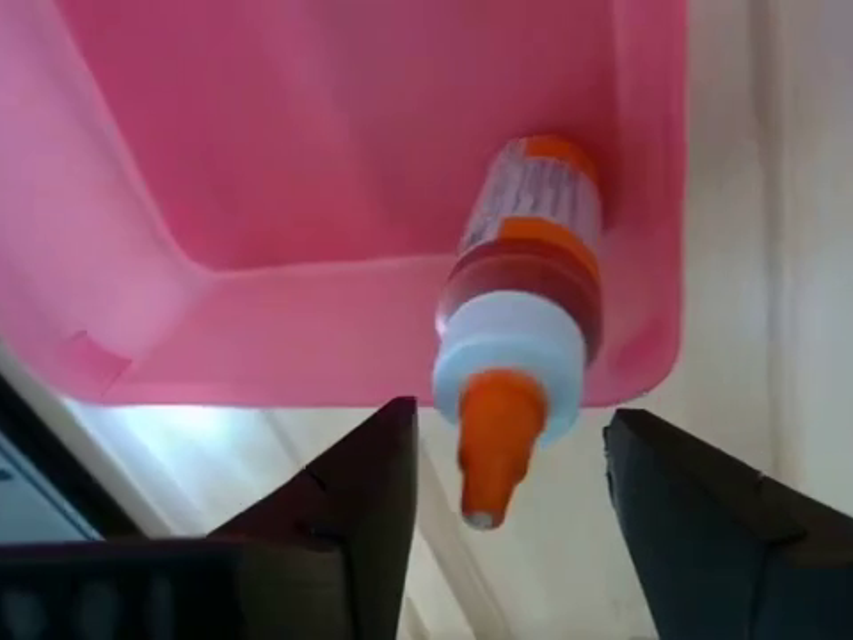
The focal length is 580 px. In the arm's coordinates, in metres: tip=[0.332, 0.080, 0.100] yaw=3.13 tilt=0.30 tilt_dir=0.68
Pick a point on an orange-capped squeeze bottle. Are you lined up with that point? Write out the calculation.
Orange-capped squeeze bottle: pixel (514, 304)
Spot straight below the gripper: (519, 426)
Offset right in the picture ≈ -0.002 m
Offset up in the picture ≈ 0.024 m
Picture right, in the arm's axes = (cos(yaw), sin(yaw)) = (cos(3.13), sin(3.13)) = (-1.000, 0.012)
Picture up, in the arm's axes = (-sin(yaw), cos(yaw)) = (-0.012, -1.000)
Move = offset right · picture right + offset up · picture up = -0.002 · (-1.000, 0.012) + 0.024 · (-0.012, -1.000) = (0.002, -0.024) m
Goal = tip + move = (0.332, 0.080) + (0.002, -0.024) = (0.334, 0.056) m
Length of the move = √(0.002² + (-0.024)²) = 0.024 m
Lined up (within 0.02 m)? 0.024 ≥ 0.02, so no
